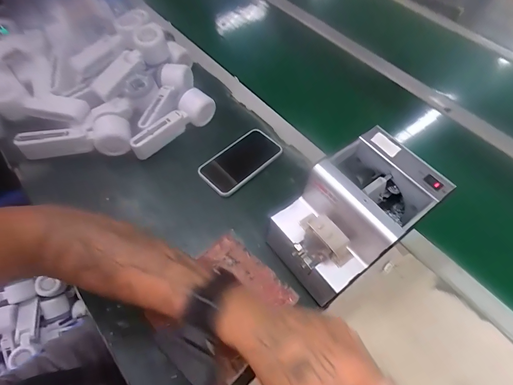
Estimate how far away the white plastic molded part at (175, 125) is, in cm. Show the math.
Edge pixels: (138, 157), (209, 96)
True span parallel to the image plane ≈ 16.5 cm
Span in pixels = √((209 − 138)² + (157 − 96)²) = 94 px
Focal length ≈ 300 px
Distance from the camera = focal length × true span ÷ span in pixels = 300 × 16.5 ÷ 94 = 52.7 cm
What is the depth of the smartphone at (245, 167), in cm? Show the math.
Edge pixels: (210, 185), (270, 137)
True span parallel to the image plane ≈ 13.5 cm
Span in pixels = √((270 − 210)² + (185 − 137)²) = 77 px
Distance from the camera = focal length × true span ÷ span in pixels = 300 × 13.5 ÷ 77 = 52.6 cm
